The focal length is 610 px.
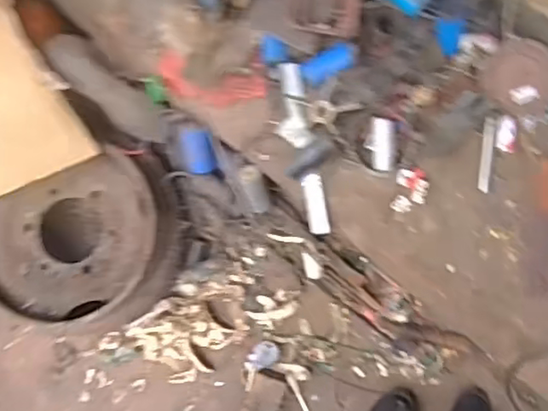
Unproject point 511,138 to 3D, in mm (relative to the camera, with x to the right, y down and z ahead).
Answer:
(472, -132, 1142)

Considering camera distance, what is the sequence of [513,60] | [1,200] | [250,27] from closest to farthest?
[513,60]
[250,27]
[1,200]

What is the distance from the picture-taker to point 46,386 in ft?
4.946

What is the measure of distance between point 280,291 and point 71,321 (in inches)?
16.94

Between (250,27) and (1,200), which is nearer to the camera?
(250,27)

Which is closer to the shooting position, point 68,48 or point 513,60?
point 513,60

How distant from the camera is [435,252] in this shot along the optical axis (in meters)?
1.202

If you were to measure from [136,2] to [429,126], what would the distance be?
654 mm

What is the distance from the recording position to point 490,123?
1.149 meters

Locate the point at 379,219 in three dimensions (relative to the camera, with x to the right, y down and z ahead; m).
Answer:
(0.219, 0.028, 1.216)

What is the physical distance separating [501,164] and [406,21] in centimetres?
34.5

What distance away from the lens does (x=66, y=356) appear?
4.891 ft

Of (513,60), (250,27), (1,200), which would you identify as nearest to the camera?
(513,60)

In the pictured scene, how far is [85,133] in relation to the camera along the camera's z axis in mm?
1318

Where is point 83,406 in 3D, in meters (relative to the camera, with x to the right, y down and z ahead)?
(-0.417, 0.454, 1.484)

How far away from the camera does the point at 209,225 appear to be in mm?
1411

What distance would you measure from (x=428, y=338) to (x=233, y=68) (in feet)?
2.326

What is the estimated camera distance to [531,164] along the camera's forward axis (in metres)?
1.115

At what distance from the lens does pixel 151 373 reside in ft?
4.759

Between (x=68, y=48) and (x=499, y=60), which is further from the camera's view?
(x=68, y=48)

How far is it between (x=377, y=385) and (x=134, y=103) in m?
0.803

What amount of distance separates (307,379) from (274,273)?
24.4 cm

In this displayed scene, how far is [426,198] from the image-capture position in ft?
3.894
